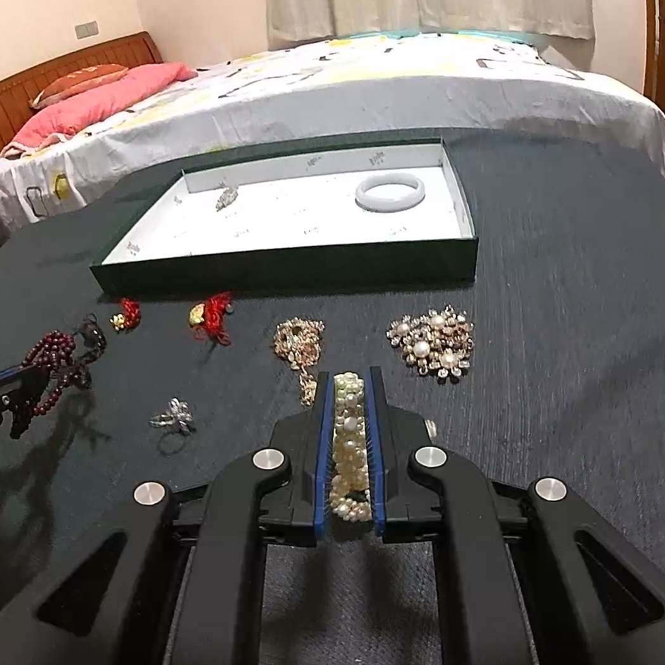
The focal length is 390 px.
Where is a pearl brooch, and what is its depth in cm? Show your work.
Pixel: (433, 343)
Endpoints: (401, 354), (473, 339)
Size in the image = sqrt((473 - 401)**2 + (354 - 339)**2) = 74 px
Physical size ~ 4.3 cm
Distance from the camera = focal length * physical size / size in the image = 390 * 4.3 / 74 = 22.7 cm
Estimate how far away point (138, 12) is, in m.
1.699
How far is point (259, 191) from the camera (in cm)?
43.0
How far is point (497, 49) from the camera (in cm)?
105.4
